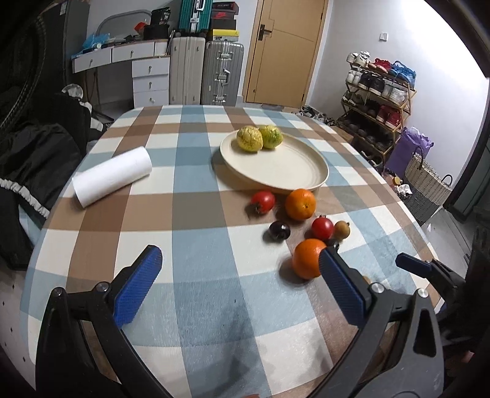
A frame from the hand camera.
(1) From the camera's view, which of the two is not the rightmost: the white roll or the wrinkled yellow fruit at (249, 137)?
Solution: the white roll
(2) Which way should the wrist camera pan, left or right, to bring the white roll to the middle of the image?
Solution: left
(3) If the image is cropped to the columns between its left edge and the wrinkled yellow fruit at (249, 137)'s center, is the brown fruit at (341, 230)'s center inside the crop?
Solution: no
